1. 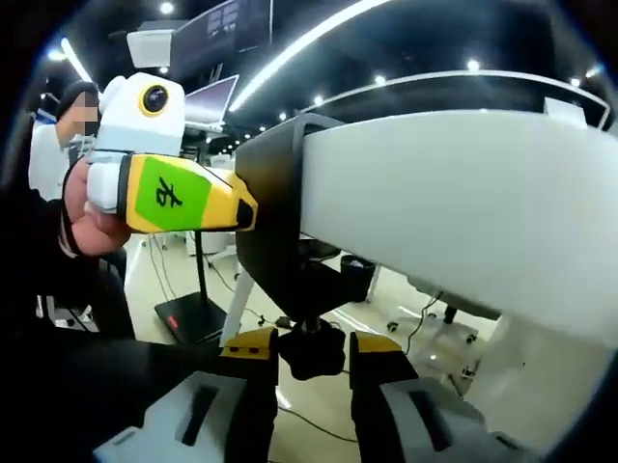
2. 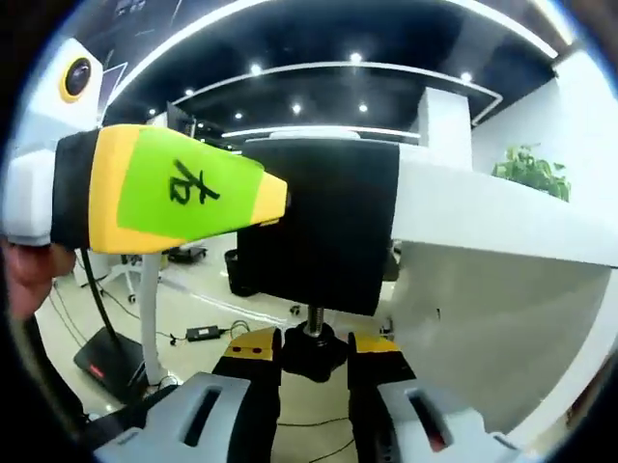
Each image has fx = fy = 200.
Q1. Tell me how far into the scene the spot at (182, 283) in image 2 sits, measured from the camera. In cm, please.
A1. The range from the camera to the spot at (182, 283) in image 2 is 131 cm.

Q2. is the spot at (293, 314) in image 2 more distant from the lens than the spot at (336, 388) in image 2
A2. Yes

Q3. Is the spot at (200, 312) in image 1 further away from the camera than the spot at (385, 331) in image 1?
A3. No

